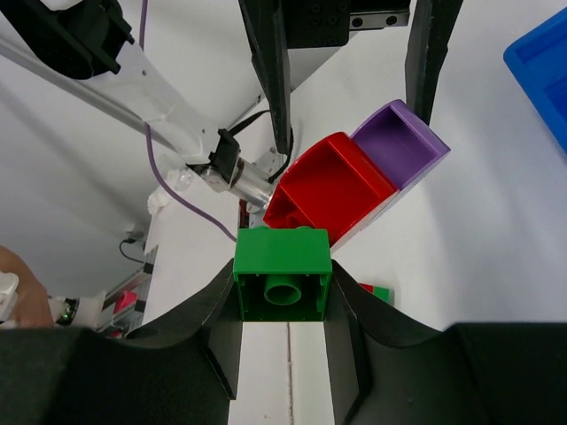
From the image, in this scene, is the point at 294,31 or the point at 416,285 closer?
the point at 294,31

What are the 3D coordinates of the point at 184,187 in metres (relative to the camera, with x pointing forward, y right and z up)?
(1.026, -0.310, 0.087)

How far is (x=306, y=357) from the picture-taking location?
45.0cm

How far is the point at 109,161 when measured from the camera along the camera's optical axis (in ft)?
3.687

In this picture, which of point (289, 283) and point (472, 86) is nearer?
point (289, 283)

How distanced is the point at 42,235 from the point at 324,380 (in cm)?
149.8

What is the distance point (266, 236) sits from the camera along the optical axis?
0.392 ft

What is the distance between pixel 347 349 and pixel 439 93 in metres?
0.465

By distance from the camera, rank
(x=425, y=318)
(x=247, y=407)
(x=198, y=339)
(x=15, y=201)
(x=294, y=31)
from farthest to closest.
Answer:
(x=15, y=201) > (x=247, y=407) > (x=425, y=318) > (x=294, y=31) > (x=198, y=339)

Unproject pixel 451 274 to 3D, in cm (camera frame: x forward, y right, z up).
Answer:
(35.5, 16.5, -5.9)

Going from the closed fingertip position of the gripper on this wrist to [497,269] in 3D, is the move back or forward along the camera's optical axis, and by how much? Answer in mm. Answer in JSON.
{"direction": "forward", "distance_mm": 176}

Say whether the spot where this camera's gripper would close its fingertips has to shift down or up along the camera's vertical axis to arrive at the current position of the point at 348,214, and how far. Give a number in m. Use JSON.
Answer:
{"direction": "up", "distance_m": 0.022}

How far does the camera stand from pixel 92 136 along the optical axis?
103.5 centimetres

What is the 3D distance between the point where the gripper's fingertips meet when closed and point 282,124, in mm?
75

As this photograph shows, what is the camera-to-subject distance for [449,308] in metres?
0.343

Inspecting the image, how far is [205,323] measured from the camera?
0.265ft

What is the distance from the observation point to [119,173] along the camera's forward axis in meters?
1.174

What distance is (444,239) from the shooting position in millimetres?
376

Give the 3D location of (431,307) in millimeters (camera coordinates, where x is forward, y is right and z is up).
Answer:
(357, 145, -94)

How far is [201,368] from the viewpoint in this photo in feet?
0.232

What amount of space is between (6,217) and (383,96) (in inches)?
58.20

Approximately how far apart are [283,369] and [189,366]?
0.441 metres

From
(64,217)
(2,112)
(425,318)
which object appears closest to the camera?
(425,318)

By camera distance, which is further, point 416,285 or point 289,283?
point 416,285

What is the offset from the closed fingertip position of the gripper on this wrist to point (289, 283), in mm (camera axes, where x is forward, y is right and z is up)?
(-34, 3, -1)

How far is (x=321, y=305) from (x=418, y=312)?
0.279 meters

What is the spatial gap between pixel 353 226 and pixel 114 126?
1059 mm
